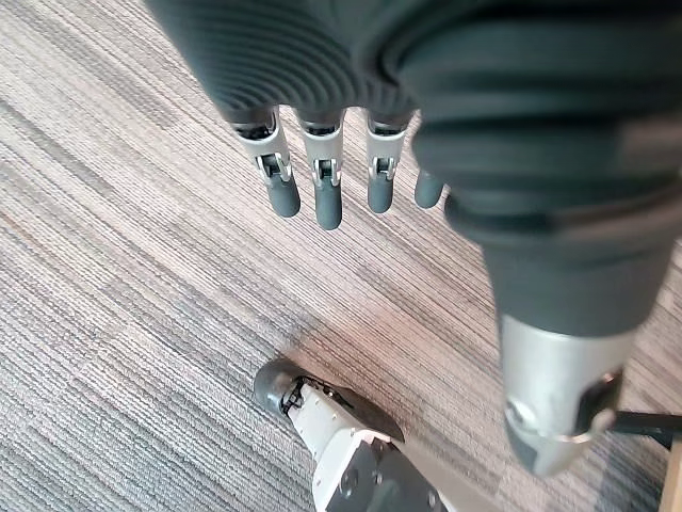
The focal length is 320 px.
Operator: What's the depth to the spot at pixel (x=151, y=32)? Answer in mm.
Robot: It's about 453 millimetres away.
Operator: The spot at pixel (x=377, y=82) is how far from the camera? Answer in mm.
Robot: I'd say 66 millimetres.
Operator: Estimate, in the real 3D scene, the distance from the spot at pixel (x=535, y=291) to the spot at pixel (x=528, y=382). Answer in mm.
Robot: Looks like 20 millimetres.
